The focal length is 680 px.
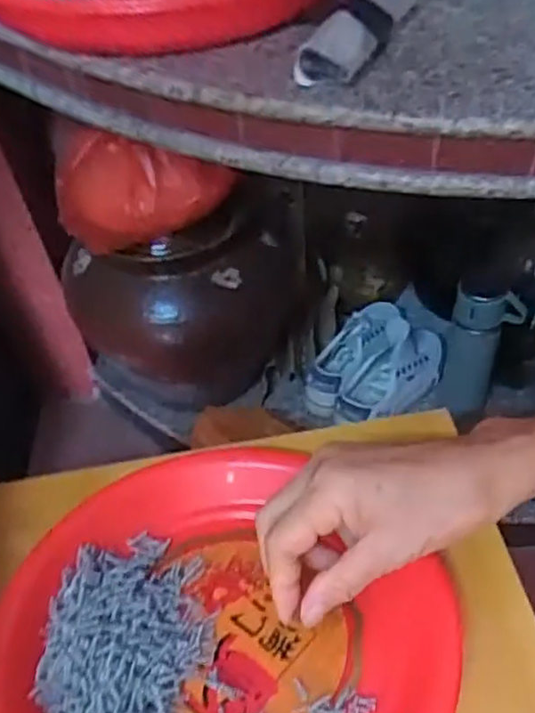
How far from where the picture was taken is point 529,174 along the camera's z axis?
1.806ft

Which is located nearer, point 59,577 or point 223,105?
point 59,577

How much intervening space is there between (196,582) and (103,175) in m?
0.555

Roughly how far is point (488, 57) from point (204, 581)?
0.467 metres

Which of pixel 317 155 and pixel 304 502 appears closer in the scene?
pixel 304 502

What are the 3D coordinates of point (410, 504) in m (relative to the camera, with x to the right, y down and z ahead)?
(0.066, 0.069, 0.298)

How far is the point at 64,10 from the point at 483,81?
32.0 centimetres

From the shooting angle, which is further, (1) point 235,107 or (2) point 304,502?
(1) point 235,107

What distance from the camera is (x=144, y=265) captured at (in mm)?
854

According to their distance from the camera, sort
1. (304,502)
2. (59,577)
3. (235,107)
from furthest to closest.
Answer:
(235,107) → (59,577) → (304,502)

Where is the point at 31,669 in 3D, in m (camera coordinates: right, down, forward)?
(-0.119, 0.160, 0.330)

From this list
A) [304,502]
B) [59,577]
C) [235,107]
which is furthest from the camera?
[235,107]

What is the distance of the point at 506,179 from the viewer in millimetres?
546

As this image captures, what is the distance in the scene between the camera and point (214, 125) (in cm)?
61.1

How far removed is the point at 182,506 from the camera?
39.7cm

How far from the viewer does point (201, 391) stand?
3.088 ft

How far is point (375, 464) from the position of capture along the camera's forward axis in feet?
0.997

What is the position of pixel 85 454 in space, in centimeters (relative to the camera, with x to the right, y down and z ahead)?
(-31.2, 18.5, 121.1)

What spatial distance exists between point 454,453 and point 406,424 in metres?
0.138

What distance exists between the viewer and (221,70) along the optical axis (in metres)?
0.593

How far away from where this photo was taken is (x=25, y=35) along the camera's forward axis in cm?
66.3

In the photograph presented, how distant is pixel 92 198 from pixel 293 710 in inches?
25.61

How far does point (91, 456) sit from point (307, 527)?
967 mm
